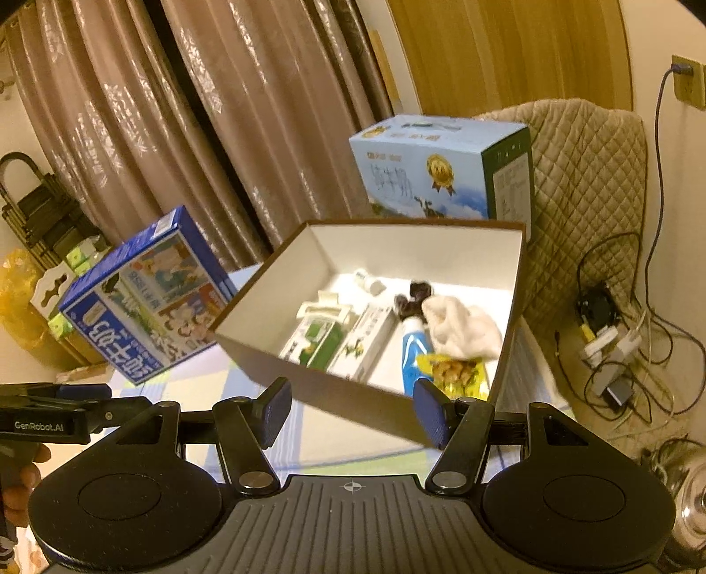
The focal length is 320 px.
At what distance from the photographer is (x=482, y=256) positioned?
0.407 meters

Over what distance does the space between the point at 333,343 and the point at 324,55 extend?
1.161 meters

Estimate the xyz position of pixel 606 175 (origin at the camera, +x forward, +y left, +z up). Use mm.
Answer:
(483, -518, 264)

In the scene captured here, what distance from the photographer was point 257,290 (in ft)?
1.493

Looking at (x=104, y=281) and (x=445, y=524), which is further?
(x=104, y=281)

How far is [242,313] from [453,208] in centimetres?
32.3

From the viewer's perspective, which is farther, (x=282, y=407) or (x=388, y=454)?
(x=388, y=454)

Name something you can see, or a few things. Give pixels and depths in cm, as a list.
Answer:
- quilted chair (587, 186): 51.0 cm

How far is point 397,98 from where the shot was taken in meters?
0.786

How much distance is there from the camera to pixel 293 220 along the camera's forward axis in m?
1.583

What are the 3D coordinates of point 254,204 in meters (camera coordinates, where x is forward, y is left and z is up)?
(1.482, 0.466, 0.483)

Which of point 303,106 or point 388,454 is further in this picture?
point 303,106

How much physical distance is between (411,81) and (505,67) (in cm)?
17.9

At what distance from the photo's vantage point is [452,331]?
364mm

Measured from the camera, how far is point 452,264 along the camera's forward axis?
443mm

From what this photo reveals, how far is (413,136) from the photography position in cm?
42.3

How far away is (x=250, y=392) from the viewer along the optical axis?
1.486ft

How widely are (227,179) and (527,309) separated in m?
1.366
